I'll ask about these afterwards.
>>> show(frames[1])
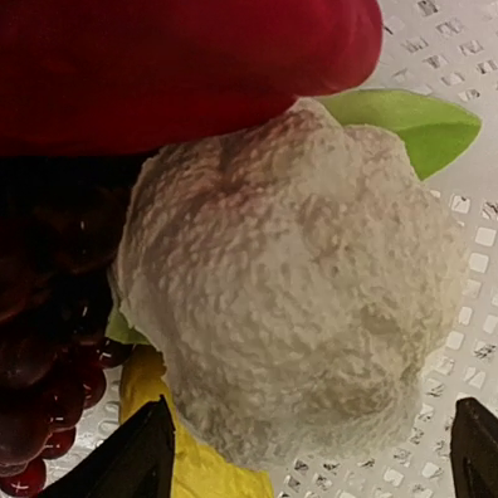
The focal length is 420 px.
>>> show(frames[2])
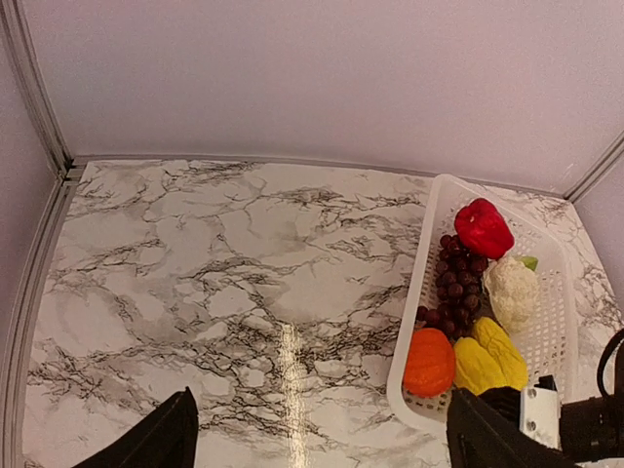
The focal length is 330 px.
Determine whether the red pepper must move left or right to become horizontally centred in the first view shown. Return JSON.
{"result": "right"}
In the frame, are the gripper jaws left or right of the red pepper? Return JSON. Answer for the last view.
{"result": "left"}
